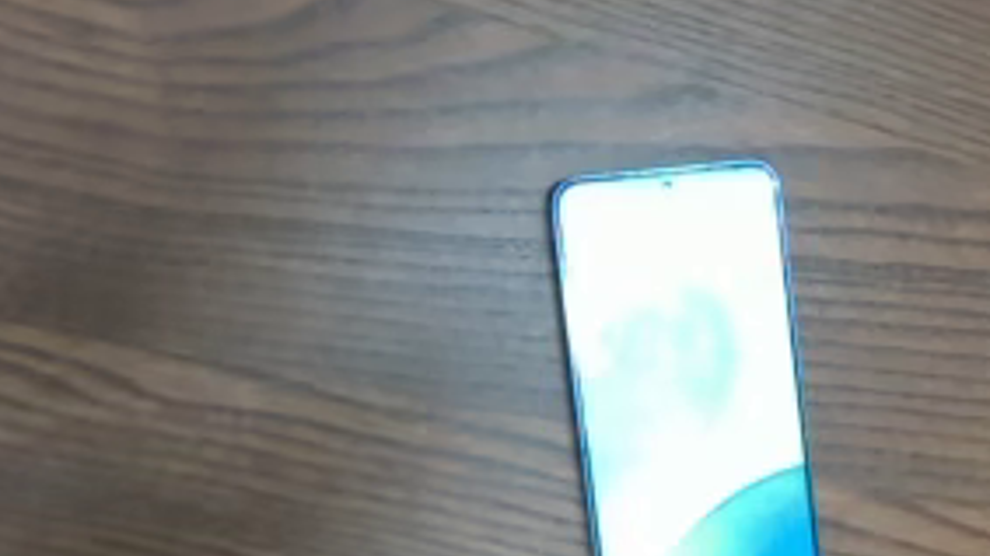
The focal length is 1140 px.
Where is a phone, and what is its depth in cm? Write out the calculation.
Location: (669, 232)
Opposite edges: (577, 425), (803, 401)
Size in the image = √((803 - 577)² + (425 - 401)²) = 227 px
Physical size ≈ 7.5 cm
Distance = focal length × physical size / size in the image = 1140 × 7.5 / 227 = 37.7 cm
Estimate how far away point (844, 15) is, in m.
0.385
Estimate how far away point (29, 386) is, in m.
0.320
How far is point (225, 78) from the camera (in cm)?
33.2
